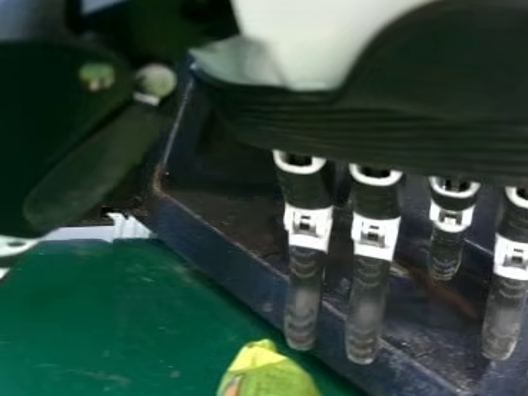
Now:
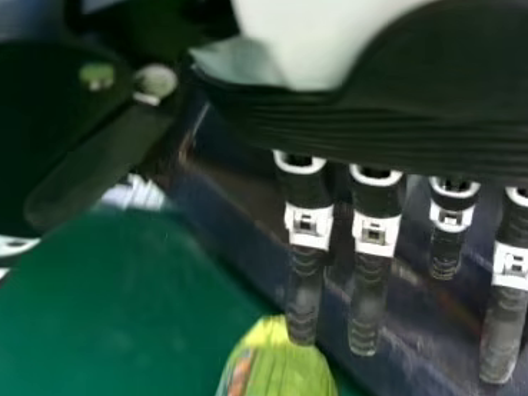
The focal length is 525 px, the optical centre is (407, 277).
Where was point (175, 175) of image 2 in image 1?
[153, 205]
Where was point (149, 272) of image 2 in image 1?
[140, 305]
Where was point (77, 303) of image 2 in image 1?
[76, 349]
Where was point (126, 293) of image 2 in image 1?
[120, 331]
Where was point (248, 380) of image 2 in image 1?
out of view
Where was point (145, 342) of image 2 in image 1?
[143, 376]
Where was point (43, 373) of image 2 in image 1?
out of view
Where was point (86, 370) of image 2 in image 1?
out of view
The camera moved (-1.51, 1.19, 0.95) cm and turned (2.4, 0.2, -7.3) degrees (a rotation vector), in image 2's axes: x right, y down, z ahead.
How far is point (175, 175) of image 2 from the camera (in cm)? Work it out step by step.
Same point in image 1: (153, 205)
Lens distortion: too large to triangulate
Depth by eye ≈ 36.6 cm
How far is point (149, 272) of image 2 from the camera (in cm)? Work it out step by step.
Same point in image 1: (140, 305)
Lens distortion: too large to triangulate
Depth by eye ≈ 29.0 cm
